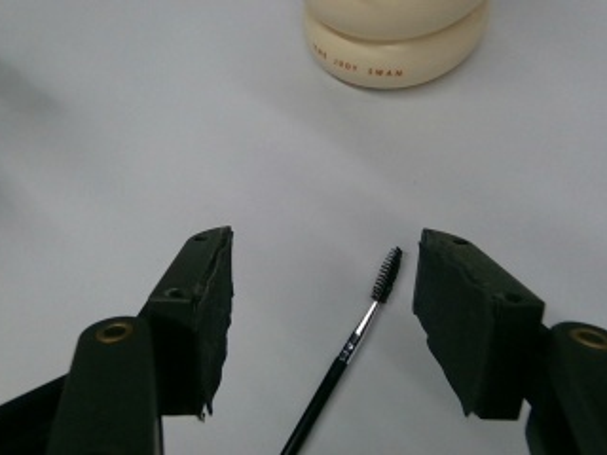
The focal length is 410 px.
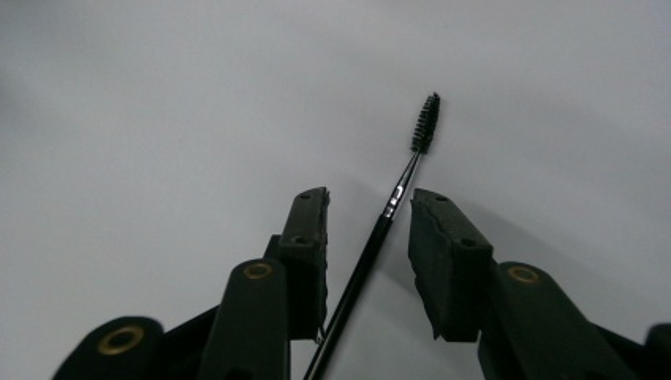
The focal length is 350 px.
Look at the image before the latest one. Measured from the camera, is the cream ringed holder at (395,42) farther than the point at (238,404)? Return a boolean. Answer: true
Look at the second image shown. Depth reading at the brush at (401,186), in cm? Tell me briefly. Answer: The brush at (401,186) is at a depth of 13.9 centimeters.
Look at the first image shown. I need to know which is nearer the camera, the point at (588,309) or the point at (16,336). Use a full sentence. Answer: Looking at the point at (588,309) and the point at (16,336), the camera sits closer to the point at (588,309).
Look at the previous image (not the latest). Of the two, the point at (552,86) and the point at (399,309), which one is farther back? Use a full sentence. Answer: Between the point at (552,86) and the point at (399,309), the greater distance from the camera belongs to the point at (552,86).
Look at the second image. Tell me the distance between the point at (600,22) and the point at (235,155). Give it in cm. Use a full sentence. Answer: The segment joining the point at (600,22) and the point at (235,155) has a length of 16.6 centimeters.
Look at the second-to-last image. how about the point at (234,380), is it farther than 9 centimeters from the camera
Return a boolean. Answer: true
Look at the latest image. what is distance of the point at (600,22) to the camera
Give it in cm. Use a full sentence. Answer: From where the picture was taken, the point at (600,22) is about 14.2 centimeters away.
